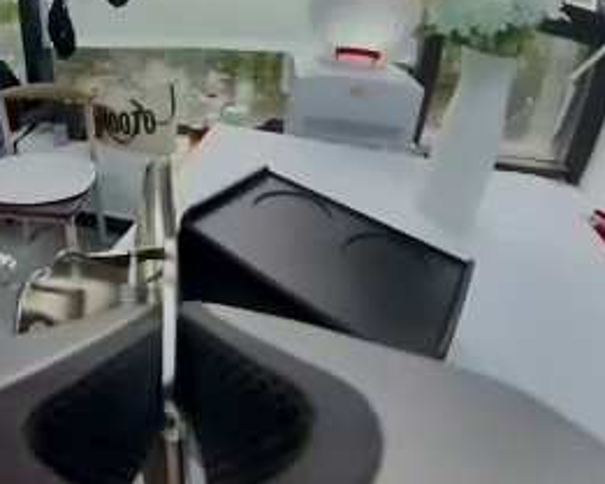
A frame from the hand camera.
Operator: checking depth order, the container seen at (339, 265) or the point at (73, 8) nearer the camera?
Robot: The container seen at (339, 265).
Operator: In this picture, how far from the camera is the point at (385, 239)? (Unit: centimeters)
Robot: Looks like 36.4 cm.
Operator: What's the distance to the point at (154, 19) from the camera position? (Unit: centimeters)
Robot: 112.8 cm or so.
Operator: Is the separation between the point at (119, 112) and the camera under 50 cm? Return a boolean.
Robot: False
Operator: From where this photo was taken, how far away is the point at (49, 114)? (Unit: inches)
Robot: About 45.1 in.
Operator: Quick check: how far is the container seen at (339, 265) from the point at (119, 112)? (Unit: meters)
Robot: It's about 1.159 m.
